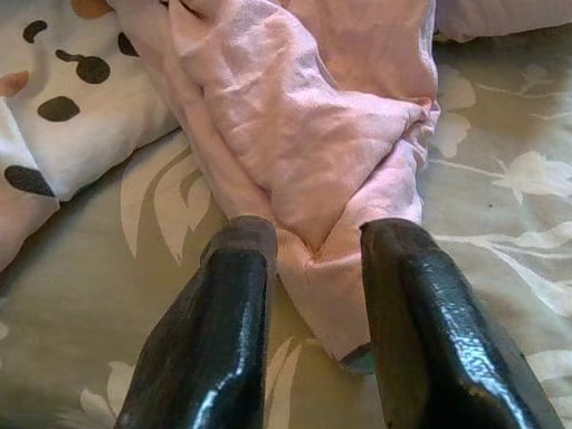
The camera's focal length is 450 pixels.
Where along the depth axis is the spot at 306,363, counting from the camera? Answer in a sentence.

The estimated depth of the spot at 306,363 from the camera is 8.1 inches.

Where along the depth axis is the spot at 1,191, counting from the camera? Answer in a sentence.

The estimated depth of the spot at 1,191 from the camera is 7.7 inches.

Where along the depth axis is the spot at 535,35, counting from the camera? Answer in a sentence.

The estimated depth of the spot at 535,35 from the camera is 13.7 inches.

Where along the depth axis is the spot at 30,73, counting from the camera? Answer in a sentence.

The estimated depth of the spot at 30,73 from the camera is 9.0 inches.

